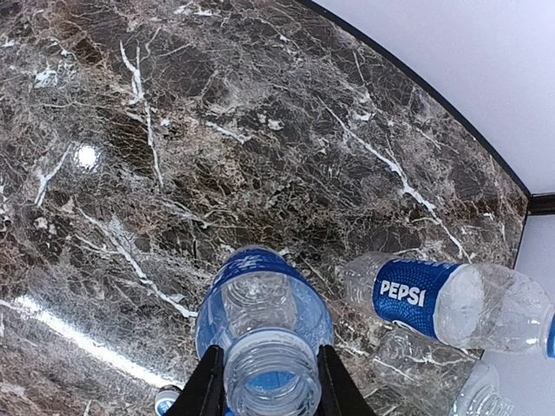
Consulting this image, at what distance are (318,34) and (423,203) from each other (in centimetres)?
24.2

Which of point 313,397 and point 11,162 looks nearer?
point 313,397

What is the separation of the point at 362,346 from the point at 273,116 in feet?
0.884

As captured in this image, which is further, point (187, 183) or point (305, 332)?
point (187, 183)

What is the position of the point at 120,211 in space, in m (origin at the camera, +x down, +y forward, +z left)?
(0.003, 0.254, 0.139)

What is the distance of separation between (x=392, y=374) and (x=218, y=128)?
352 mm

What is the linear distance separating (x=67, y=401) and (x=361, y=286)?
33.5 cm

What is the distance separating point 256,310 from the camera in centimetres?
10.6

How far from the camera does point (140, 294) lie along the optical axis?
0.832 ft

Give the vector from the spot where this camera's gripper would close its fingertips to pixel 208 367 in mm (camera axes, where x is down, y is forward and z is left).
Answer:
(-6, -17, 18)

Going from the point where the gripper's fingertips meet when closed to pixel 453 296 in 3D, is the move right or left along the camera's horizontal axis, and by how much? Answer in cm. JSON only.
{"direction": "right", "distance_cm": 11.5}

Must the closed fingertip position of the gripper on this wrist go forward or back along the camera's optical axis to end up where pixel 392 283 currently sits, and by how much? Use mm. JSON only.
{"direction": "forward", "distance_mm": 120}

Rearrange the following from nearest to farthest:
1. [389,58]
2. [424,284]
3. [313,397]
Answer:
[313,397] < [424,284] < [389,58]

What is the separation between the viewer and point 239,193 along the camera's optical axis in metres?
0.281

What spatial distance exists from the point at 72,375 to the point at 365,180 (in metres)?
0.381

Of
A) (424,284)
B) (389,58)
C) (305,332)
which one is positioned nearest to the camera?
(305,332)

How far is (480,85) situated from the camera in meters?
0.309

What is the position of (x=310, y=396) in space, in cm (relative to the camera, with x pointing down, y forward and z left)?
(5.7, 7.7, -1.3)

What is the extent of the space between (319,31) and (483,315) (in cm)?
33.5

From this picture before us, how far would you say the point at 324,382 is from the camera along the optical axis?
0.074 meters

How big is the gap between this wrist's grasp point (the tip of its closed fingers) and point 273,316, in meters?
0.016

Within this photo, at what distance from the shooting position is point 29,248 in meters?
0.228

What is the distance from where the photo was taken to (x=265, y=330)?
3.53 inches

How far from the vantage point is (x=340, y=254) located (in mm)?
301

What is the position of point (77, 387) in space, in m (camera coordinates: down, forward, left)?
(0.188, 0.228, 0.201)

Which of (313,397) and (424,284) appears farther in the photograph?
(424,284)

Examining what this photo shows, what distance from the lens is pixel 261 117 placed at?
0.290 m
